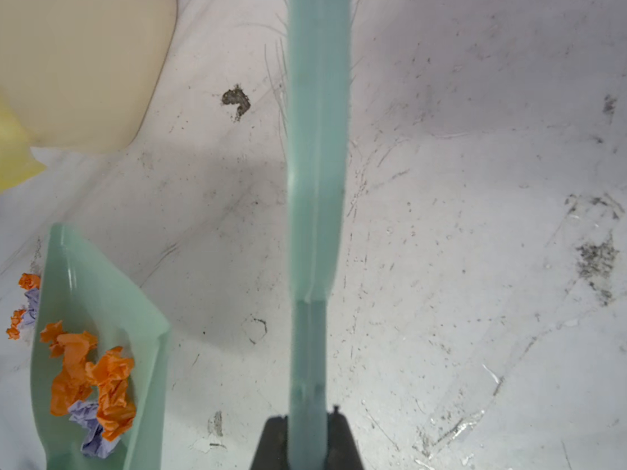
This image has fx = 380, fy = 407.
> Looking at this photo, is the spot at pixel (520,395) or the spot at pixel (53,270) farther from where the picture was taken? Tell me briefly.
Farther: the spot at pixel (53,270)
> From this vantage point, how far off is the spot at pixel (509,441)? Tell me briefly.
0.203 m or so.
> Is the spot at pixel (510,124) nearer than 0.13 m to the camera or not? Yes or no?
No.
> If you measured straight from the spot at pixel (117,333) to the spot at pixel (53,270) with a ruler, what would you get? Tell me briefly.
Best guess: 0.074 m.
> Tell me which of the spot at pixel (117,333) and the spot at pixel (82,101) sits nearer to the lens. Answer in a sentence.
The closer one is the spot at pixel (117,333).
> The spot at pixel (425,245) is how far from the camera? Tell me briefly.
Depth: 0.224 m.
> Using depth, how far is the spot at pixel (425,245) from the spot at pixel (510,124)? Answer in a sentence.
It comes to 0.075 m.
